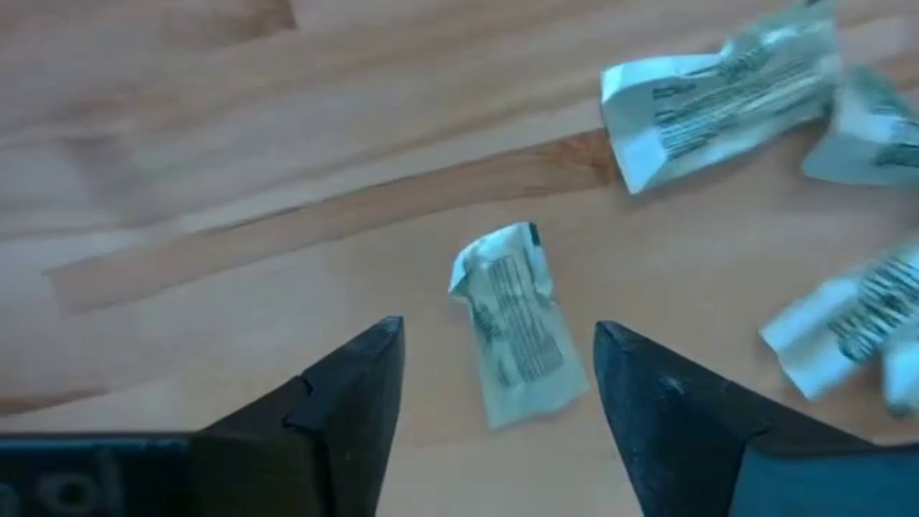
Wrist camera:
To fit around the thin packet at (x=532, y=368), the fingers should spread 27 mm.
